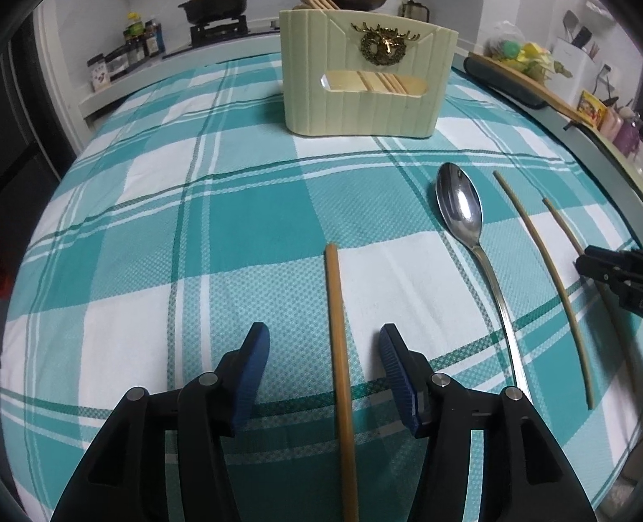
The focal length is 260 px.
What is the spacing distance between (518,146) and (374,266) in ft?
1.03

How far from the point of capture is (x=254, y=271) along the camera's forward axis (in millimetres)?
143

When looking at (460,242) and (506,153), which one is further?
(506,153)

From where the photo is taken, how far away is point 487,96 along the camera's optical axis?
0.39 m

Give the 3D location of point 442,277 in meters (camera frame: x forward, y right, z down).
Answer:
(0.141, 0.072, 0.010)

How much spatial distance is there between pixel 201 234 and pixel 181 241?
16 mm

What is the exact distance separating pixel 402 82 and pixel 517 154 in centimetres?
19.4

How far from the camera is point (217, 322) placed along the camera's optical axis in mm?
125

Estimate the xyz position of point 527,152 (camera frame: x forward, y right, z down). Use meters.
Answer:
(0.251, 0.288, -0.154)

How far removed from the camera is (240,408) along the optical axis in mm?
72

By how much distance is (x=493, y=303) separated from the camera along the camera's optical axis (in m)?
0.13

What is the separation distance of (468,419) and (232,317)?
115mm

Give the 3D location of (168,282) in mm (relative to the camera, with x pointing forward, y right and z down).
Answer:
(138, -94, 13)

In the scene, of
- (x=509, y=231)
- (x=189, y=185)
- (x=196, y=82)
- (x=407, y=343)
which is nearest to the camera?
(x=407, y=343)

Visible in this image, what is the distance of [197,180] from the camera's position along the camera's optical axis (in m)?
0.19

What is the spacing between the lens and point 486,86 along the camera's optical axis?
16.88 inches

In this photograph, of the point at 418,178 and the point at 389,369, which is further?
the point at 418,178

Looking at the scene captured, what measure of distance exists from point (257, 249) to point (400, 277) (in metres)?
0.09

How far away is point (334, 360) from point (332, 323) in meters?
0.02

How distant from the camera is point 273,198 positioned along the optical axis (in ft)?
0.58

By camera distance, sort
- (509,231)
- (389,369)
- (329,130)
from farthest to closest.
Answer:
1. (329,130)
2. (509,231)
3. (389,369)

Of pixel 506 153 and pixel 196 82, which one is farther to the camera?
pixel 196 82

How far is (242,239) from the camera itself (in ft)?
0.51
